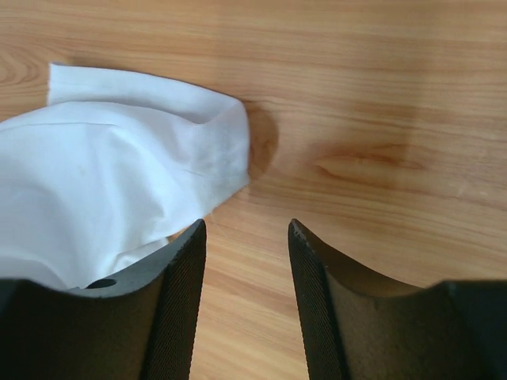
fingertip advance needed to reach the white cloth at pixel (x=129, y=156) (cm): 4.8
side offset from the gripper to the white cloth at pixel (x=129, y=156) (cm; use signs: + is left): 6.9
